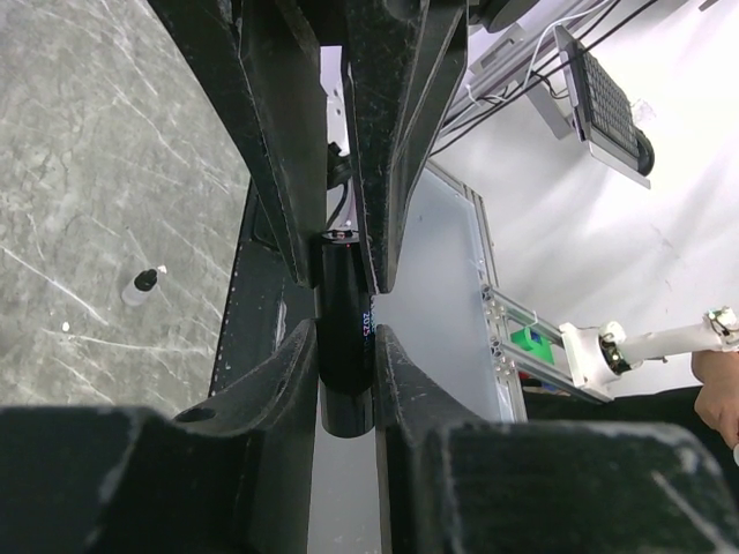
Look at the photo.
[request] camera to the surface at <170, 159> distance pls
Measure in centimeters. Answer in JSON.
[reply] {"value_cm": 52.8}
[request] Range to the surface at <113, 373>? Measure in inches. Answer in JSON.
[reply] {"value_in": 15.3}
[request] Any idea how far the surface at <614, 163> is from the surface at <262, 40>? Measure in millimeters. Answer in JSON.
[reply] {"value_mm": 713}
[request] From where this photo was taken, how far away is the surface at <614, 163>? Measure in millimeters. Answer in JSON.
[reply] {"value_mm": 680}
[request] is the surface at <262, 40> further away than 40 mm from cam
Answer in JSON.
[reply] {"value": true}
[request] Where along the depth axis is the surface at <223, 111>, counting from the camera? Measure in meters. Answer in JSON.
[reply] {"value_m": 0.102}
